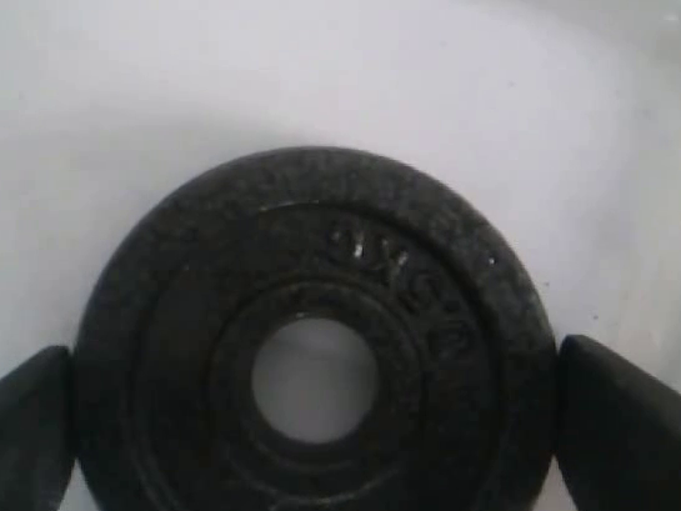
Checking: how far is the black plate at pixel [168, 326] from my camera right now, in centimeters? No need to be exact. Number only. Answer: 10
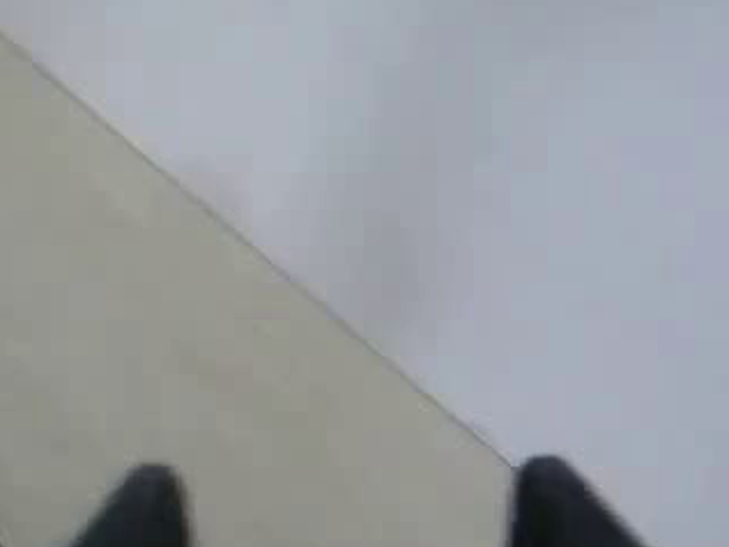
Checking: how far is pixel [67, 67] from my camera right now, in centimeters? No need to be exact. Number only. Answer: 81
